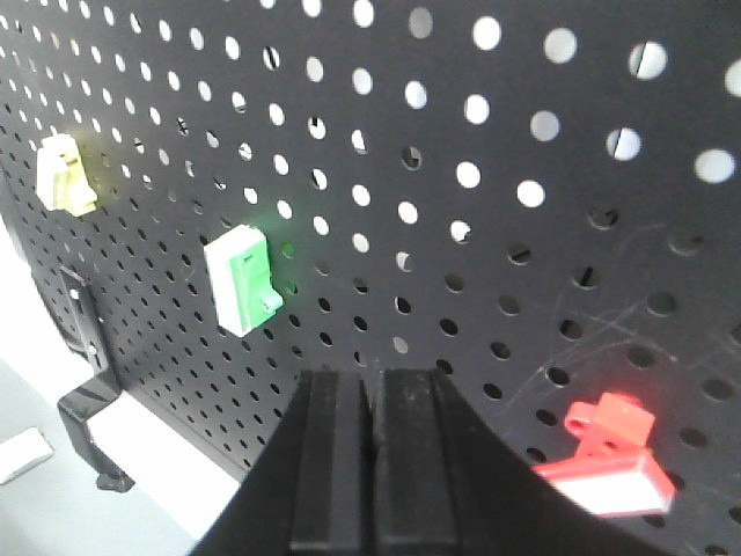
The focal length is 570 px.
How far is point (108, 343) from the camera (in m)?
0.372
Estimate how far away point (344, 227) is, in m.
0.189
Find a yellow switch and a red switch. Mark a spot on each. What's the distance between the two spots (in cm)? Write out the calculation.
Yellow switch: at (63, 188), depth ≈ 26.8 cm
Red switch: at (614, 477), depth ≈ 14.8 cm
Offset in the image plane ≈ 22.3 cm
Depth offset = 26.8 − 14.8 = 12.0 cm
Total distance = √(offset in the image plane² + depth offset²) = √(22.3² + 12.0²) = 25.3 cm
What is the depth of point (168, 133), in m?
0.225
